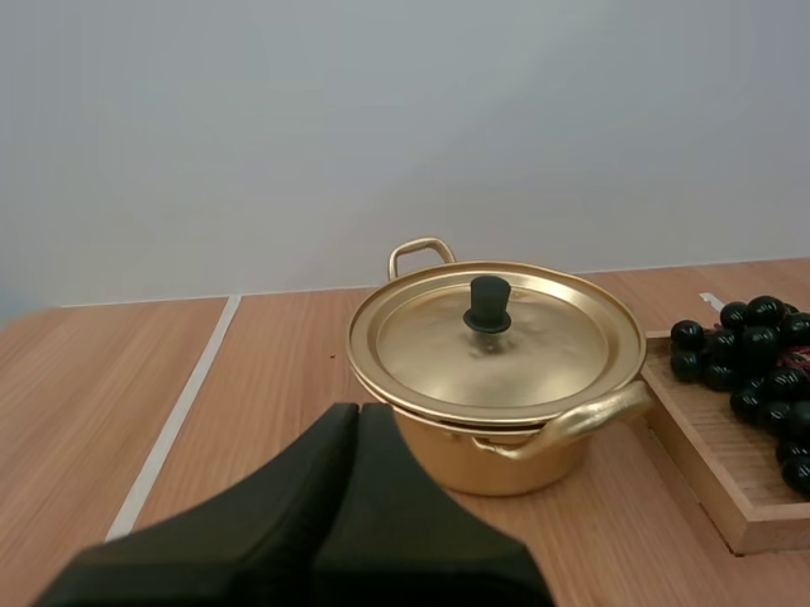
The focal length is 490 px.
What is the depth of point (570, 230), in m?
0.48
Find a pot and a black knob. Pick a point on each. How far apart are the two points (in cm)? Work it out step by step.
Pot: pixel (501, 361), depth ≈ 25.8 cm
Black knob: pixel (487, 316), depth ≈ 27.8 cm
Difference in the image plane ≈ 2.3 cm
Depth difference = 27.8 − 25.8 = 2.0 cm
Straight-line distance = √(difference in the image plane² + depth difference²) = √(2.3² + 2.0²) = 3.0 cm
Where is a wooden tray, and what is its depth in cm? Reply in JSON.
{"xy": [724, 455], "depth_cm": 27.9}
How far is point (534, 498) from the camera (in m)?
0.27
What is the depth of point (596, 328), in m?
0.29
